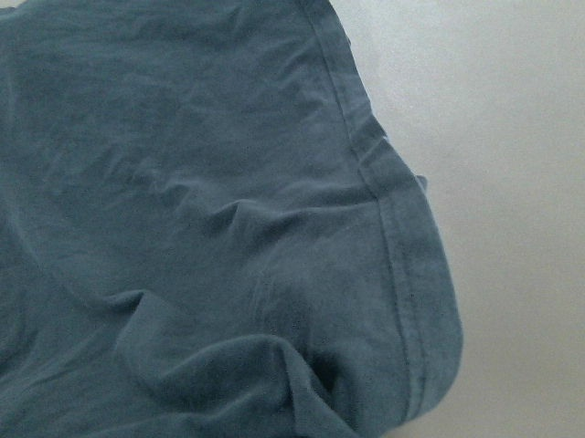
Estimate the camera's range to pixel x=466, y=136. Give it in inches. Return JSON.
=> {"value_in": 12.3}
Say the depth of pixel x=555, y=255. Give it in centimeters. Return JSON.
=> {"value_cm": 27.7}
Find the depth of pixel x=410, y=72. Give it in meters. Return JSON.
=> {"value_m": 0.335}
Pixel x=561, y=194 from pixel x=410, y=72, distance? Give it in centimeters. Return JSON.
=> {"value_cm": 14.2}
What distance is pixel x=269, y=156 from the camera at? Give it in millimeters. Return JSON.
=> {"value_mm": 318}
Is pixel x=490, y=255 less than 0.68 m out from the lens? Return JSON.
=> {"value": true}
